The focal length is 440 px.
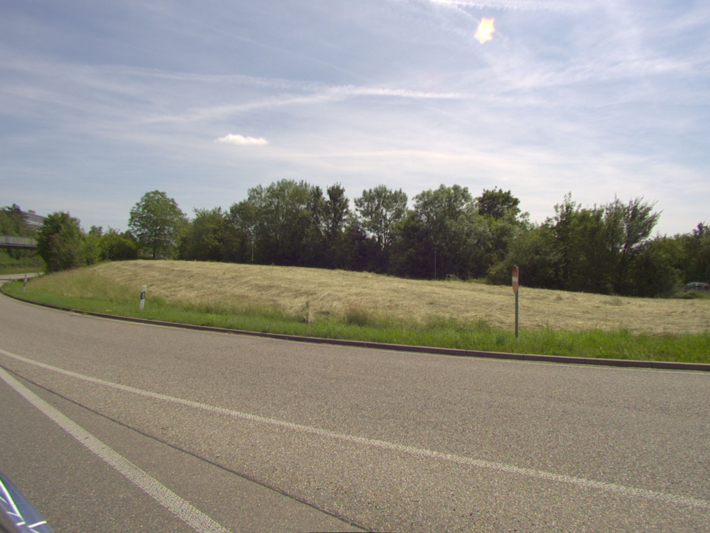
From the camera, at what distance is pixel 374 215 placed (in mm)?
52006

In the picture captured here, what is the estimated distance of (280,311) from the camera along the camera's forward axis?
47.3 ft

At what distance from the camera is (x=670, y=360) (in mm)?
7483

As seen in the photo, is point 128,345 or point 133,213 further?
point 133,213

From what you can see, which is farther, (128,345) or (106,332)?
(106,332)

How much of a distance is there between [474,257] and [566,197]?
9964 millimetres

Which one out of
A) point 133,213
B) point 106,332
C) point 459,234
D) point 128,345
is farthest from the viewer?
point 133,213

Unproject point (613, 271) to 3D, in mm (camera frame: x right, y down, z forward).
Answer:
(19988, 386, 34271)

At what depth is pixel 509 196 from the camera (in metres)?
61.3

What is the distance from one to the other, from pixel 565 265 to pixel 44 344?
121ft

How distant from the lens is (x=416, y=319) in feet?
42.0

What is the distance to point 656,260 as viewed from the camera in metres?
33.5

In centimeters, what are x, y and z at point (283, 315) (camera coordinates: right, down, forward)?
(-220, 145, 1364)

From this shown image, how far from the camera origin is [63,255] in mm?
51952

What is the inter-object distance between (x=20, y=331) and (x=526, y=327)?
1349 cm

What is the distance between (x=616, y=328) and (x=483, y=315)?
358cm

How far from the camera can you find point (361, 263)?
51554 millimetres

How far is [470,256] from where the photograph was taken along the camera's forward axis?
4302 cm

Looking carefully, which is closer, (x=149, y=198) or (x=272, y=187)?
(x=272, y=187)

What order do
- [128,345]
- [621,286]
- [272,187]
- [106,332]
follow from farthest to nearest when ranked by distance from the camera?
[272,187] > [621,286] > [106,332] > [128,345]

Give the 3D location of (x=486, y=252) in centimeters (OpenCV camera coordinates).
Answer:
(1391, -138, 4708)

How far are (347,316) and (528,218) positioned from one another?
37.9 metres

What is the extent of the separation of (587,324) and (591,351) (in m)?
4.14
